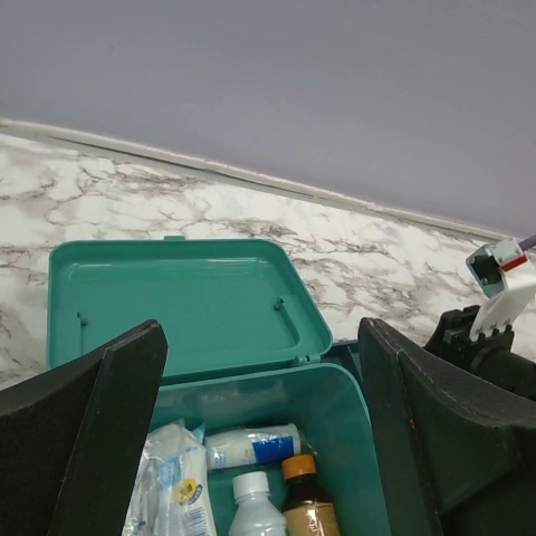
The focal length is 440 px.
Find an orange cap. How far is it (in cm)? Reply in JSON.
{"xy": [299, 466], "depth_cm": 37.4}
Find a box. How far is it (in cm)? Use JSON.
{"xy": [351, 408], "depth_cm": 34.0}
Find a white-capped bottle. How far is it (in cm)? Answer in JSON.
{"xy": [254, 508], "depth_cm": 33.9}
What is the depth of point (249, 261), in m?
0.45
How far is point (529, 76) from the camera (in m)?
0.55
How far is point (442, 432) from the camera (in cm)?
7.6
